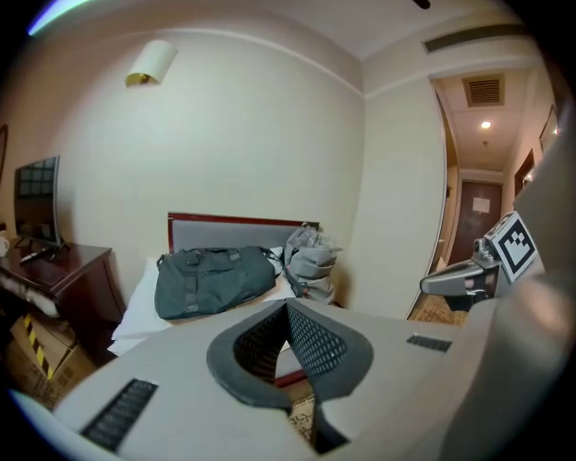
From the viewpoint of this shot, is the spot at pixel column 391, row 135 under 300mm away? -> no
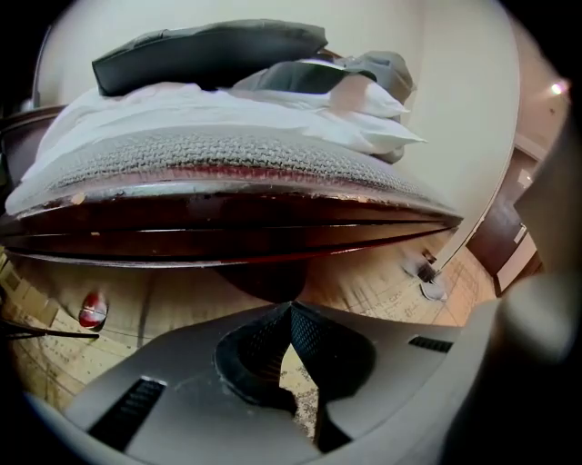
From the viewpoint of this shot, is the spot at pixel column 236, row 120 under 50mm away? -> no
